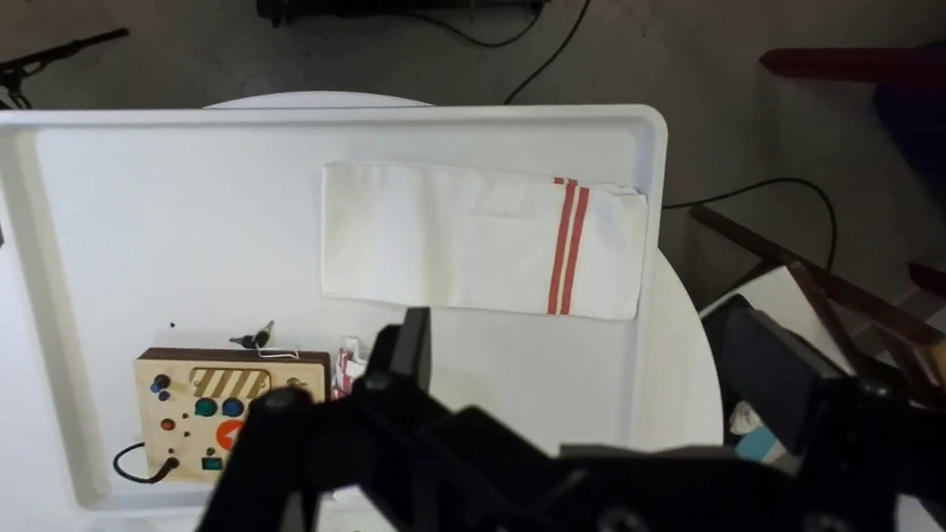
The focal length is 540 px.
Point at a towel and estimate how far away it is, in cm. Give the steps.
Location: (473, 241)
Edges: (320, 227), (642, 250)
Apparent size = √((642 - 320)² + (250 - 227)²) = 323 px
Actual size ≈ 33.2 cm
Distance = focal length · actual size / apparent size = 540 · 33.2 / 323 = 55.5 cm
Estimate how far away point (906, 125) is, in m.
1.255
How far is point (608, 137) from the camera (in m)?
0.551
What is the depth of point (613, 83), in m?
1.260
